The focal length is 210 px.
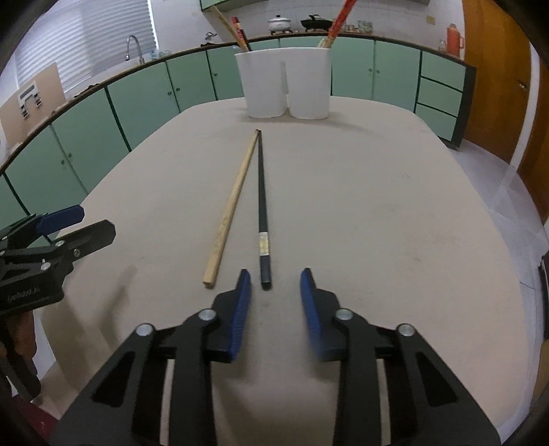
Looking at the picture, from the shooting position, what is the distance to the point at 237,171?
219 mm

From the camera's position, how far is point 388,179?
0.19 metres

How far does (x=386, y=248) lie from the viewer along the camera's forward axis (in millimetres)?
137

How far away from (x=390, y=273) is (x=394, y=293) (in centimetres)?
1.5

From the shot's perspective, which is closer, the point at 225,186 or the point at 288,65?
the point at 225,186

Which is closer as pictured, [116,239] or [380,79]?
[116,239]

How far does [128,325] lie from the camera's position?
11.1 cm

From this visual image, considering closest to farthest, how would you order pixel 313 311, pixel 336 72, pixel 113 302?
1. pixel 313 311
2. pixel 113 302
3. pixel 336 72

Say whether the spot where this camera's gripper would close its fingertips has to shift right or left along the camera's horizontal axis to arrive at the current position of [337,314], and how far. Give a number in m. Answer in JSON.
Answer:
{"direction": "right", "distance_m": 0.025}

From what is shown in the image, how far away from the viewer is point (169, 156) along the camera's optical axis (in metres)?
0.27

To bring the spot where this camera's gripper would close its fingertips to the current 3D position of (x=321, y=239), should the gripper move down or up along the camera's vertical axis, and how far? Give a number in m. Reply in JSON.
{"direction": "up", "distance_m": 0.026}

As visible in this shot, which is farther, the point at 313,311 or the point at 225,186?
the point at 225,186

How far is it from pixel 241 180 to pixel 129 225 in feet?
0.42

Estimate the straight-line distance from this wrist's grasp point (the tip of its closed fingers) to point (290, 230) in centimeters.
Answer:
4.5

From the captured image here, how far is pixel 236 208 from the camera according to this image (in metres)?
0.18

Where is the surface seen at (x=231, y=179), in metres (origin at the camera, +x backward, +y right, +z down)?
(-0.210, -0.045, -0.047)

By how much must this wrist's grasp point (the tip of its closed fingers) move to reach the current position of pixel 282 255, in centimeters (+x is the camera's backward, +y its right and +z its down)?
(-1.4, 0.4, -1.6)

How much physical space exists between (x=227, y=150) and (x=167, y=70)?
4.983ft

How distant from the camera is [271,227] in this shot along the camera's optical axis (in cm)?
16.1

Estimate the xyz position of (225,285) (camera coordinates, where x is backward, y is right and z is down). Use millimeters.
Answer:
(-131, -33, 40)

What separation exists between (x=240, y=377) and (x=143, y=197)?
0.22 meters

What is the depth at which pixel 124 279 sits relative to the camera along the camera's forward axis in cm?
13.8

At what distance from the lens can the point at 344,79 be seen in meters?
1.36

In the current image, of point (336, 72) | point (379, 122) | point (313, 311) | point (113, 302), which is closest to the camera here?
point (313, 311)

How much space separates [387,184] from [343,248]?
3.68 inches

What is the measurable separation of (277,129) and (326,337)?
0.28m

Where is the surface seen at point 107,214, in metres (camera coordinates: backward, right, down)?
(-0.202, -0.210, -0.013)
